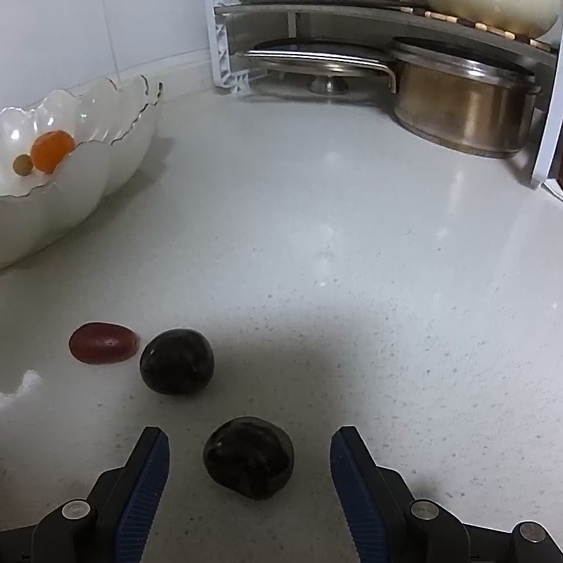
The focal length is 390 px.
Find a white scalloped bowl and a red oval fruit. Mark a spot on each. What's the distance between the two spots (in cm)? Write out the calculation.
White scalloped bowl: pixel (24, 220), depth ≈ 18.3 cm
Red oval fruit: pixel (104, 344), depth ≈ 16.3 cm
Offset in the image plane ≈ 9.0 cm
Depth offset = 18.3 - 16.3 = 2.0 cm
Straight-line distance = √(offset in the image plane² + depth offset²) = √(9.0² + 2.0²) = 9.2 cm
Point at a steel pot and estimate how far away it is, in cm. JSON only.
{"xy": [464, 97], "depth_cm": 25.9}
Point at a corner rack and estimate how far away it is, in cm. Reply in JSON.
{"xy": [370, 16], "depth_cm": 24.7}
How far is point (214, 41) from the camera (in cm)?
37.2
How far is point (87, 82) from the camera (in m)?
0.368
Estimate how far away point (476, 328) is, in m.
0.167
